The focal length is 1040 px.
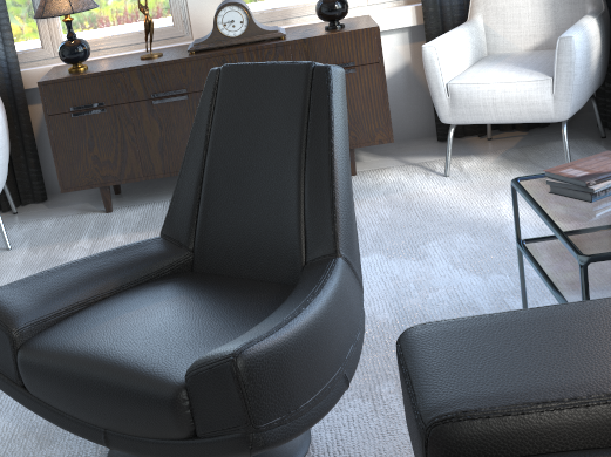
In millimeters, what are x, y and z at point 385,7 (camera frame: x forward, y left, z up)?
(4600, -349, 975)

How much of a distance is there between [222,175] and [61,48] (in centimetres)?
195

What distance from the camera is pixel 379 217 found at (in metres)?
3.82

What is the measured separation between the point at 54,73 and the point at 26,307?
2204 mm

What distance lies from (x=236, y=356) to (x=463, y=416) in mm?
417

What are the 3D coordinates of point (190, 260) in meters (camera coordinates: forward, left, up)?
(2.57, 0.28, -0.08)

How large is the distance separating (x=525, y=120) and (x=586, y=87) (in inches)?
9.6

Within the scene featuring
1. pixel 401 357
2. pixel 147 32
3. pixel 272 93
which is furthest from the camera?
pixel 147 32

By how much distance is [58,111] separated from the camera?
4.17 meters

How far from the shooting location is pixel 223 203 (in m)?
2.51

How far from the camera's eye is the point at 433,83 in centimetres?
405

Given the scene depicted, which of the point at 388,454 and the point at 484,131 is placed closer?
the point at 388,454

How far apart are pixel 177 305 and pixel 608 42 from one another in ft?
8.28

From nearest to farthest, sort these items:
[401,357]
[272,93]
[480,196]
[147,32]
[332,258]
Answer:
[401,357] → [332,258] → [272,93] → [480,196] → [147,32]

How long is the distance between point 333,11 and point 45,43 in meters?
1.34

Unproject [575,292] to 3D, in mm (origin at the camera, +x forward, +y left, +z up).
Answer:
(2407, -596, -140)

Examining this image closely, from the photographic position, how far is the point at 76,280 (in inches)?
95.3

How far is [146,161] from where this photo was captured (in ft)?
14.0

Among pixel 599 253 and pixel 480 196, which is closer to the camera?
pixel 599 253

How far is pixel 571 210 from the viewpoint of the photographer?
2.42m

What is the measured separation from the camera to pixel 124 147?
4231mm

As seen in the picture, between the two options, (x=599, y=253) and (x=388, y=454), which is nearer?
(x=599, y=253)

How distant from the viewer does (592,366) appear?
172 centimetres
